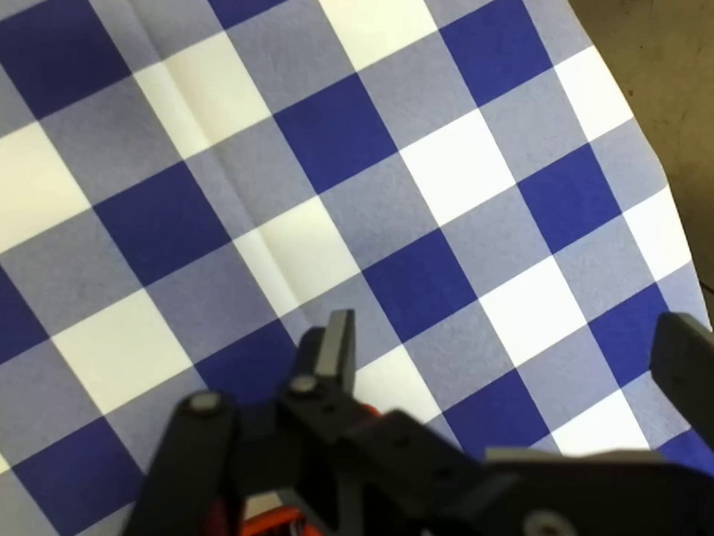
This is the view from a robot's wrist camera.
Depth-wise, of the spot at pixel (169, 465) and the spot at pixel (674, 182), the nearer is the spot at pixel (169, 465).
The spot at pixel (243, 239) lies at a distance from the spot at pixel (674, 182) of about 47.2 inches.
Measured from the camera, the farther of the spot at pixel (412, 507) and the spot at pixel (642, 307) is the spot at pixel (642, 307).
